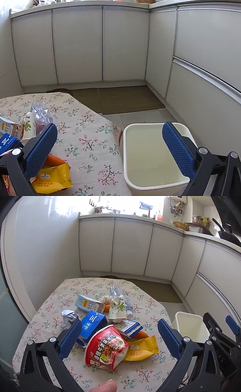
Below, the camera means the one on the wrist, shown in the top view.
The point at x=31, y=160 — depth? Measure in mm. The camera is 60 millimeters from the point at x=31, y=160.
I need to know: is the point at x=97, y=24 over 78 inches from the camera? no
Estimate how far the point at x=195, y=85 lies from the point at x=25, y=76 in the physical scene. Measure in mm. It comes to 1308 millimeters.
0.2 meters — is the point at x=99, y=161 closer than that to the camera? no
